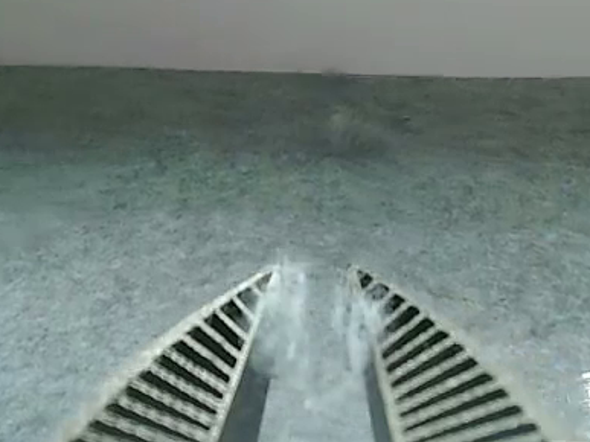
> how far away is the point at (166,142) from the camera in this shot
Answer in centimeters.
It's roughly 41.7 cm from the lens.
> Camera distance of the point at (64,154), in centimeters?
Close to 41.2 cm.
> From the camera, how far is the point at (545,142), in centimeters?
I'd estimate 39.6 cm.
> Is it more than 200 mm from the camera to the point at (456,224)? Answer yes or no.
Yes
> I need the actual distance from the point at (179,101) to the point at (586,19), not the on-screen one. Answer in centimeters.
Just about 27.3 cm.
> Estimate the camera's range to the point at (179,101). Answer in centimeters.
Maybe 45.6 cm.
